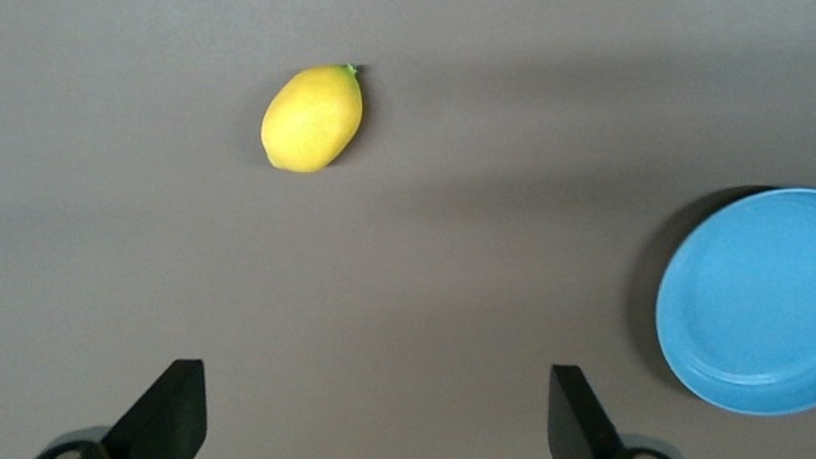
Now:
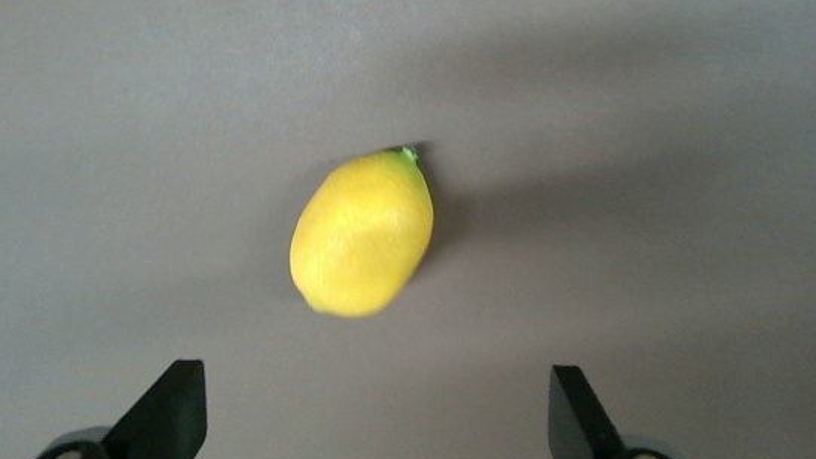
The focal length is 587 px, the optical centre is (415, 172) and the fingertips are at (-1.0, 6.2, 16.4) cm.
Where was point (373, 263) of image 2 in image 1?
[317, 133]
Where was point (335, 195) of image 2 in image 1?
[299, 86]
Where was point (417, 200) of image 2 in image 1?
[352, 97]
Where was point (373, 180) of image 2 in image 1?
[325, 80]
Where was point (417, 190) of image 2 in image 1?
[352, 91]
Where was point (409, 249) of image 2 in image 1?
[343, 127]
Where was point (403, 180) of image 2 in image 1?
[344, 83]
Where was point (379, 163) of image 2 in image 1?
[330, 70]
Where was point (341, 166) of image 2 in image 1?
[304, 70]
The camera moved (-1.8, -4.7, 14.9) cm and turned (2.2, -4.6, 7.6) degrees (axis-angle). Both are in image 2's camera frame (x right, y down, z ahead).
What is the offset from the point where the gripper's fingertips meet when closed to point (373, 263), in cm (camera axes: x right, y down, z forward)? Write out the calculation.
In image 1: (317, 133)
Lens distortion: small
With the camera's turn undone = (317, 133) rotated by (-2.2, 4.6, -7.6) degrees = (362, 166)
Shift in y = 166 - 263 = -97 px
Pixels from centre = 166 - 172 = -6 px
Depth = (focal length · move down - pixels from centre · move ahead) / shift = (587 · (-4.7) - (-6) · 14.9) / (-97) = (-2758.9 - (-89.4)) / (-97) = -2669.5 / (-97) = 27.5 cm
Right of the camera = (x - centre x) · depth / focal length = (373 - 415) · 27.5 / 587 = -2.0 cm
Down from the camera = (y - centre y) · depth / focal length = (263 - 172) · 27.5 / 587 = 4.3 cm
From the fingertips = (right, down, depth) - fingertips = (-2.0, 4.3, 27.5) - (-1.0, 6.2, 16.4) = (-1.0, -1.9, 11.1) cm
Between the fingers? no
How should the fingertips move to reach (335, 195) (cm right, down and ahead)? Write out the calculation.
In image 1: (299, 86)
Lens distortion: small
With the camera's turn undone = (299, 86) rotated by (-2.2, 4.6, -7.6) degrees = (339, 123)
Shift in y = 123 - 195 = -72 px
Pixels from centre = 123 - 172 = -49 px
Depth = (focal length · move down - pixels from centre · move ahead) / shift = (587 · (-4.7) - (-49) · 14.9) / (-72) = (-2758.9 - (-730.1)) / (-72) = -2028.8 / (-72) = 28.2 cm
Right of the camera = (x - centre x) · depth / focal length = (335 - 415) · 28.2 / 587 = -3.8 cm
Down from the camera = (y - centre y) · depth / focal length = (195 - 172) · 28.2 / 587 = 1.1 cm
From the fingertips = (right, down, depth) - fingertips = (-3.8, 1.1, 28.2) - (-1.0, 6.2, 16.4) = (-2.8, -5.1, 11.8) cm
Between the fingers? no
